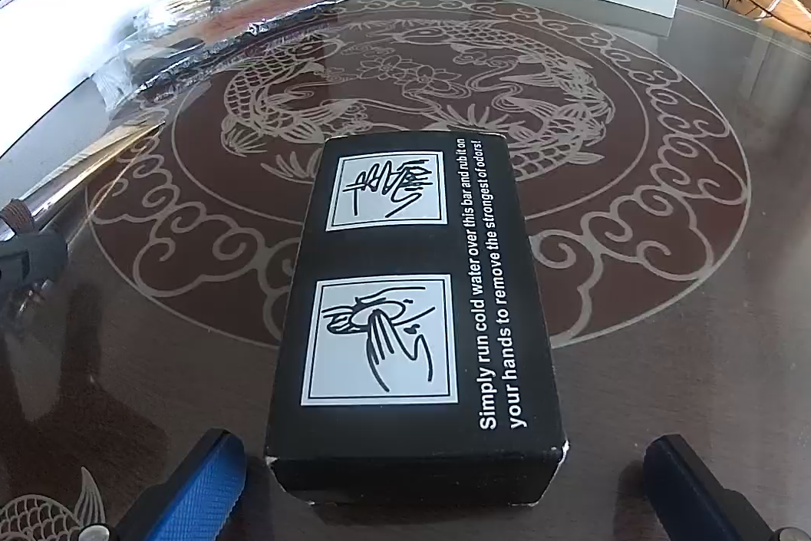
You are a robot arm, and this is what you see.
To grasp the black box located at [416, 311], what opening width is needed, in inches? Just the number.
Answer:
2.2
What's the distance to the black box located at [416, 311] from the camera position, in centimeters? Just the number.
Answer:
10.0
